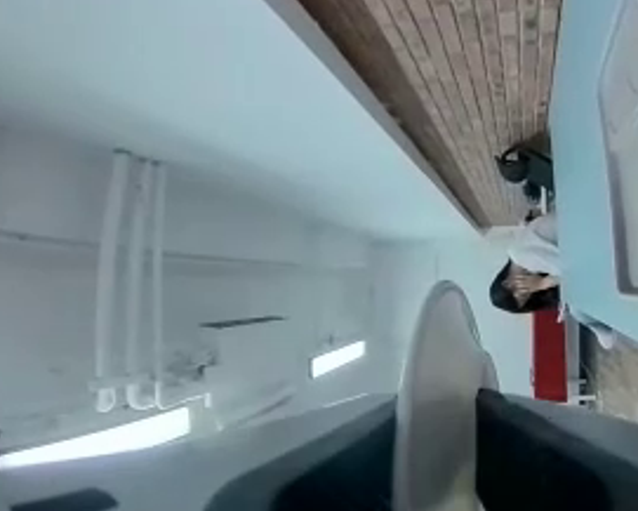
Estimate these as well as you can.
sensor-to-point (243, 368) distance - 2.69 meters.
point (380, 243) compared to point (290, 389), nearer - Point (290, 389).
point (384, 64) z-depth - 1.12 meters.
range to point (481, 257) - 4.39 meters.
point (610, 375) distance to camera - 2.47 meters.
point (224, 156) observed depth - 1.88 meters.
